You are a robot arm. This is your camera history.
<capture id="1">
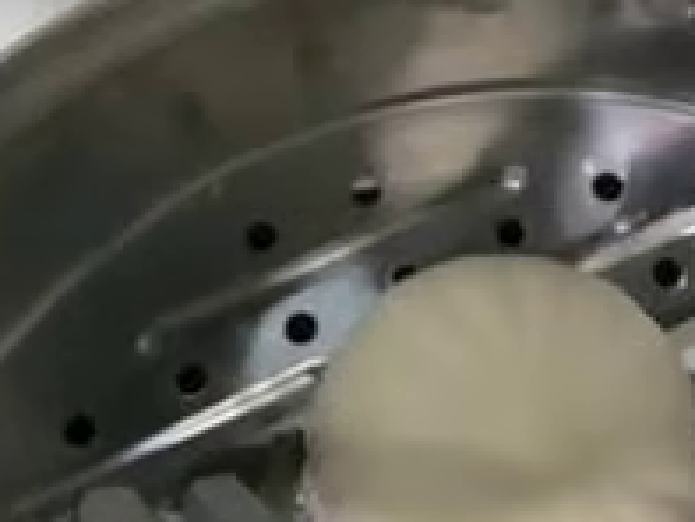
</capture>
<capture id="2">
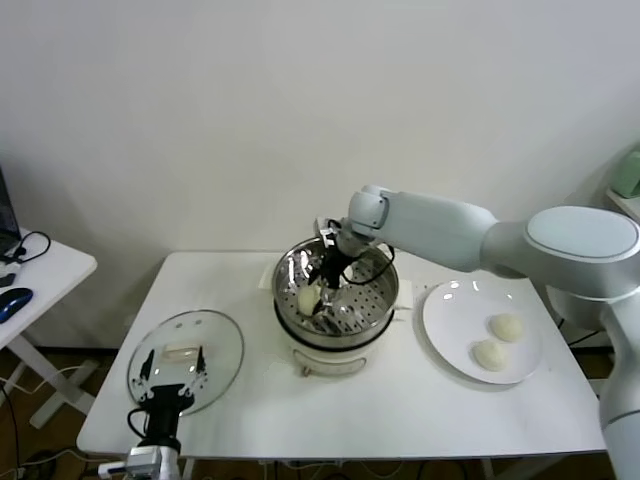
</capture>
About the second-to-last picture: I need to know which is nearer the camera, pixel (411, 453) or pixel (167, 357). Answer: Pixel (411, 453).
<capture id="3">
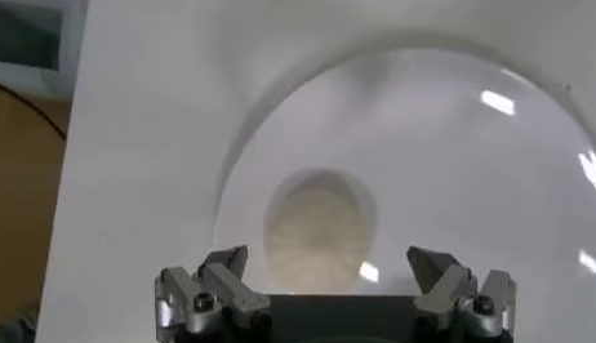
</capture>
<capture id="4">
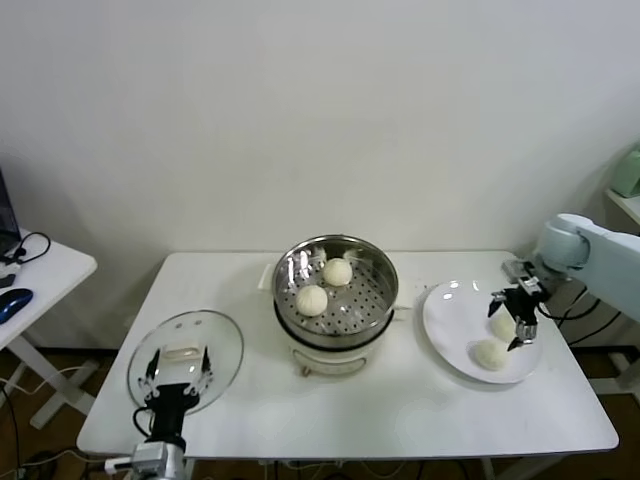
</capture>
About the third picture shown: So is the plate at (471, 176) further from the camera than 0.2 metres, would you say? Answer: Yes.
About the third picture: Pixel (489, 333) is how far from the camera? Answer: 0.146 metres.
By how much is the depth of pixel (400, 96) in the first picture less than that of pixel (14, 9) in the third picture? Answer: 0.591 metres.
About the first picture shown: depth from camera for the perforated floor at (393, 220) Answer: 0.256 metres.
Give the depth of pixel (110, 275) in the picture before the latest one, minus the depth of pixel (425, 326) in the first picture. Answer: 0.138 metres.
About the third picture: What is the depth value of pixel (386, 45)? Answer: 0.343 metres.
